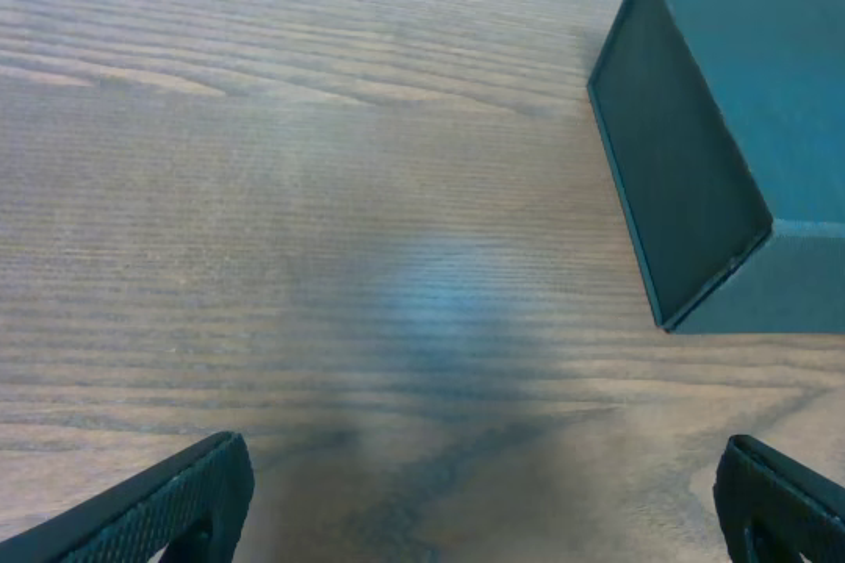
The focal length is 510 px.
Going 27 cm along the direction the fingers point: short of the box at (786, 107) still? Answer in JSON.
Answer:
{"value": false}
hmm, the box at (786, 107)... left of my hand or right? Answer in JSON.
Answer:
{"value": "right"}
